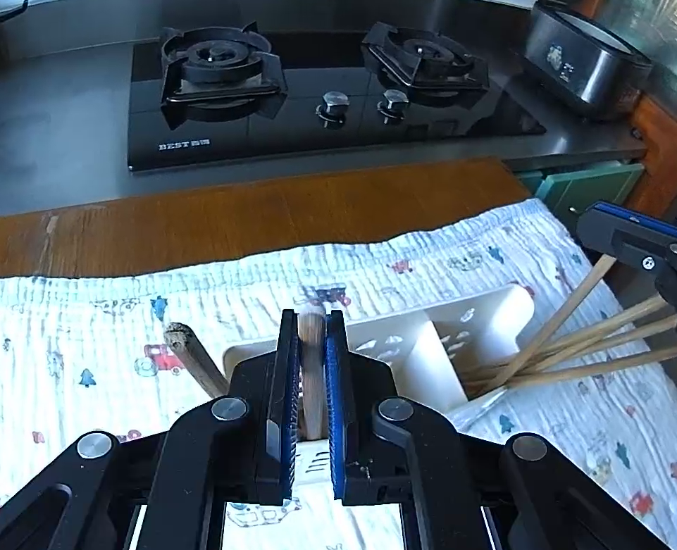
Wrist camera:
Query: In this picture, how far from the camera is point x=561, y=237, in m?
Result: about 0.531 m
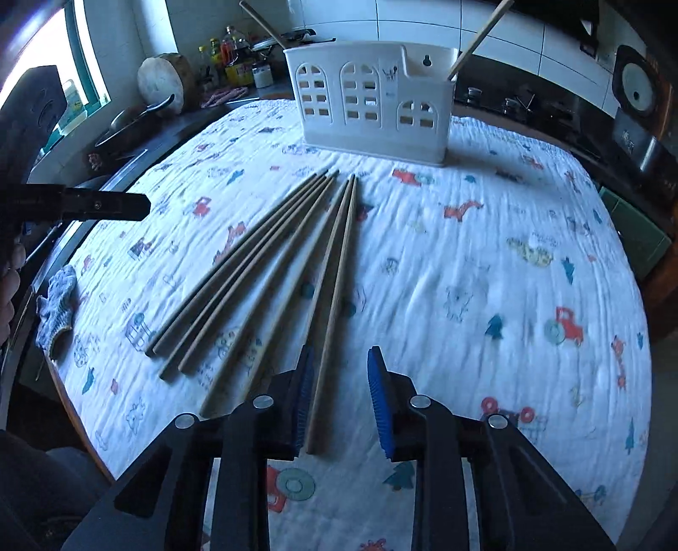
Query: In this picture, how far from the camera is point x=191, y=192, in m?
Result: about 0.286 m
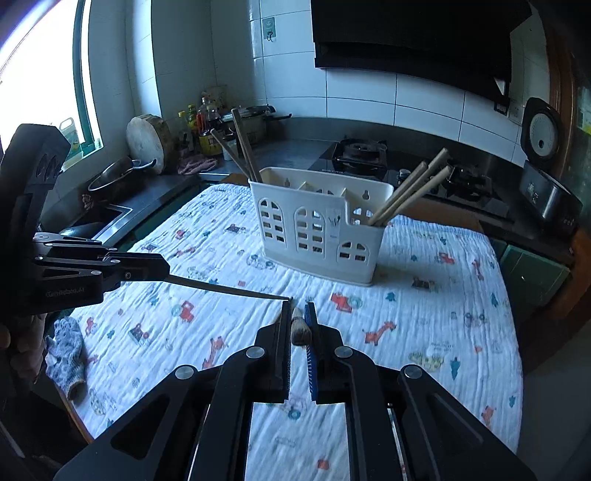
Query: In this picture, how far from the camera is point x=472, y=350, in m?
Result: about 0.222 m
